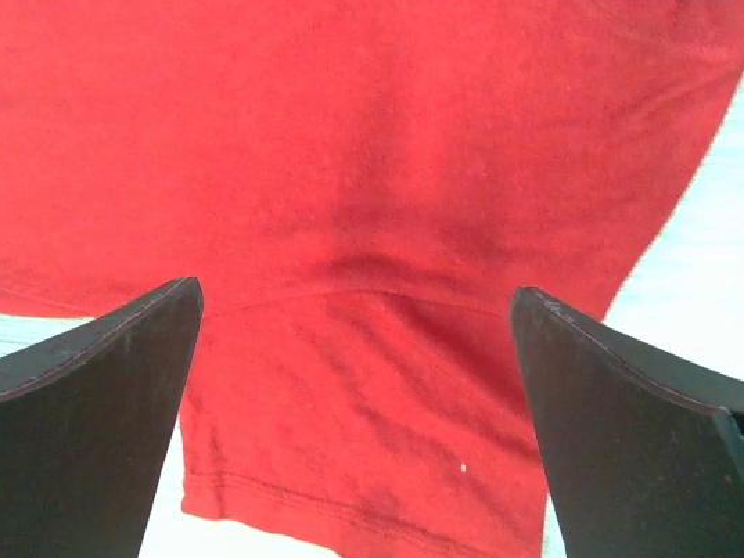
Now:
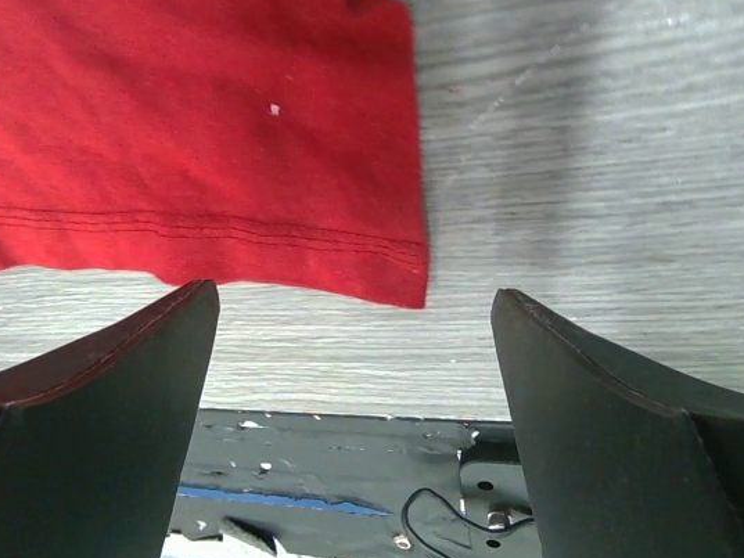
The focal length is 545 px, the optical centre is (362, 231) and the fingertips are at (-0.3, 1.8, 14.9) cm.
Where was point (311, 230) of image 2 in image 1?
[463, 547]
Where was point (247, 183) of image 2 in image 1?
[430, 506]
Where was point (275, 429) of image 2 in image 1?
out of view
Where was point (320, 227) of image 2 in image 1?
[470, 547]
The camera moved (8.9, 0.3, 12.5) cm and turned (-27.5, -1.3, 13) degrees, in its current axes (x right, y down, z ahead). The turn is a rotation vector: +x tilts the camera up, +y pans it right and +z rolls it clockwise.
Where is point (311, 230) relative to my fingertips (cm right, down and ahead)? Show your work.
In image 1: (463, 547)
Lens distortion: small
Without the rotation = (463, 547) rotated by (27.5, 1.3, -13) degrees = (495, 231)
Disparity in x = 495 - 311 = 184 px
Pixels from centre = 495 - 362 = 133 px
Depth = (focal length * move right - pixels from centre * move ahead) / disparity = (545 * 8.9 - 133 * 12.5) / 184 = (4850.5 - 1662.5) / 184 = 3188 / 184 = 17.3 cm
Right of the camera = (x - centre x) * depth / focal length = (311 - 362) * 17.3 / 545 = -1.6 cm
Down from the camera = (y - centre y) * depth / focal length = (230 - 231) * 17.3 / 545 = 0.0 cm
From the fingertips = (right, down, depth) - fingertips = (-1.6, 0.0, 17.3) - (-0.3, 1.8, 14.9) = (-1.3, -1.8, 2.4) cm
Between the fingers? no
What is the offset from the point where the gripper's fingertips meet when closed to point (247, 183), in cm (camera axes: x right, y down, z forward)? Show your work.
In image 1: (430, 506)
Lens distortion: small
Without the rotation = (430, 506) rotated by (27.5, 1.3, -13) degrees = (461, 206)
Disparity in x = 461 - 247 = 214 px
Pixels from centre = 461 - 362 = 99 px
Depth = (focal length * move right - pixels from centre * move ahead) / disparity = (545 * 8.9 - 99 * 12.5) / 214 = (4850.5 - 1237.5) / 214 = 3613 / 214 = 16.9 cm
Right of the camera = (x - centre x) * depth / focal length = (247 - 362) * 16.9 / 545 = -3.6 cm
Down from the camera = (y - centre y) * depth / focal length = (183 - 231) * 16.9 / 545 = -1.5 cm
From the fingertips = (right, down, depth) - fingertips = (-3.6, -1.5, 16.9) - (-0.3, 1.8, 14.9) = (-3.3, -3.3, 2.0) cm
Between the fingers? no
